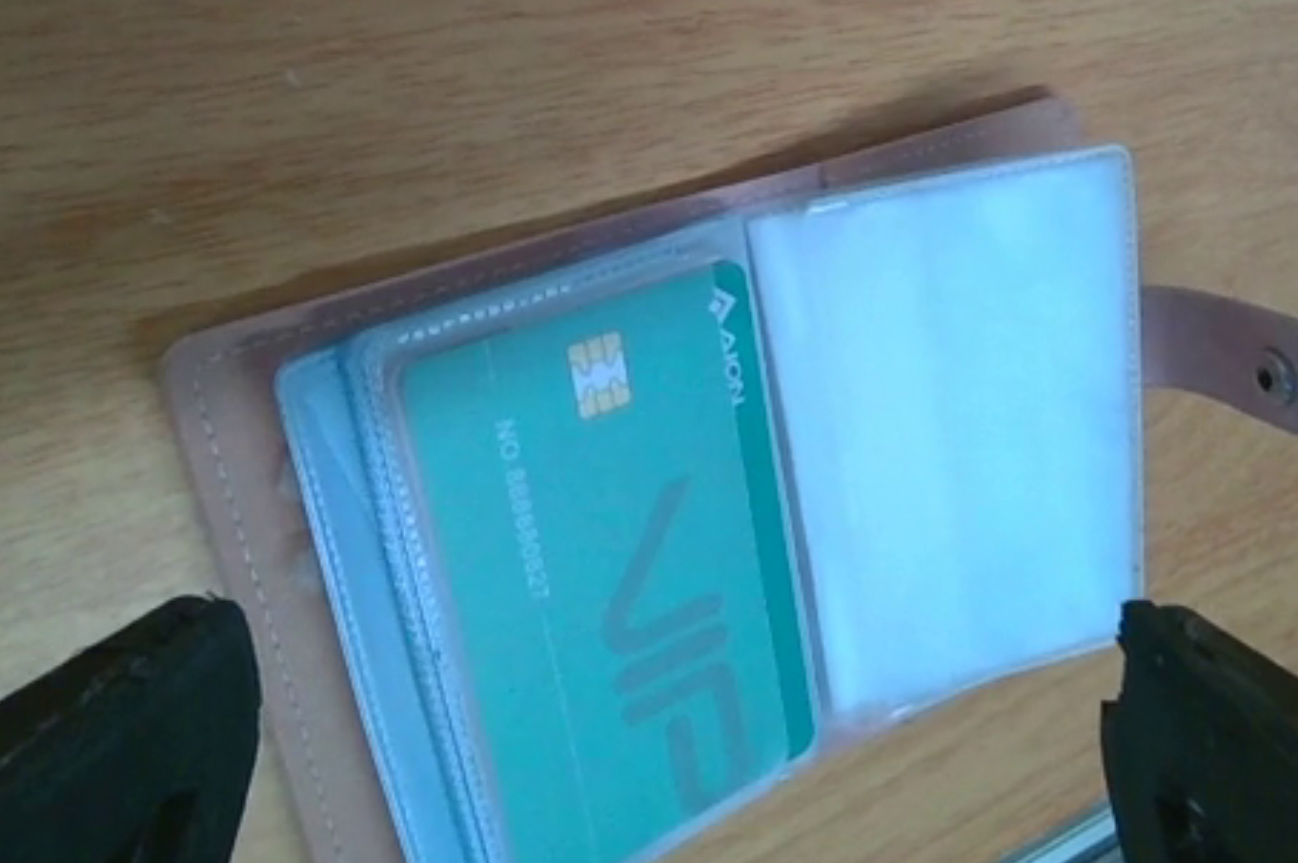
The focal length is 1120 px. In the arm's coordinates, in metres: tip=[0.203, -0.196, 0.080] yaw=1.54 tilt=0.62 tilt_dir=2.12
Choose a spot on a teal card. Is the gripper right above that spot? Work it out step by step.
Teal card: at (596, 450)
Where the gripper would land: (449, 474)
Offset right in the image ~ 0.021 m
Offset up in the image ~ 0.000 m
Image right, in the arm's axes = (cos(yaw), sin(yaw)) = (cos(1.54), sin(1.54)) = (0.031, 1.000)
Image up, in the arm's axes = (-sin(yaw), cos(yaw)) = (-1.000, 0.031)
Move = offset right * image right + offset up * image up = 0.021 * (0.031, 1.000) + 0.000 * (-1.000, 0.031) = (0.001, 0.021) m
New position = tip + move = (0.203, -0.196) + (0.001, 0.021) = (0.204, -0.175) m
Distance to move = sqrt(0.001**2 + 0.021**2) = 0.021 m
Lined up (within 0.02 m)? 0.021 >= 0.02, so no
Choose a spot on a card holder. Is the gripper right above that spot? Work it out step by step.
Card holder: at (373, 655)
Where the gripper would land: (449, 474)
Offset right in the image ~ -0.010 m
Offset up in the image ~ -0.025 m
Image right, in the arm's axes = (cos(yaw), sin(yaw)) = (cos(1.54), sin(1.54)) = (0.031, 1.000)
Image up, in the arm's axes = (-sin(yaw), cos(yaw)) = (-1.000, 0.031)
Move = offset right * image right + offset up * image up = -0.010 * (0.031, 1.000) + (-0.025) * (-1.000, 0.031) = (0.025, -0.011) m
New position = tip + move = (0.203, -0.196) + (0.025, -0.011) = (0.228, -0.207) m
Distance to move = sqrt(0.025**2 + (-0.011)**2) = 0.027 m
Lined up (within 0.02 m)? 0.027 >= 0.02, so no
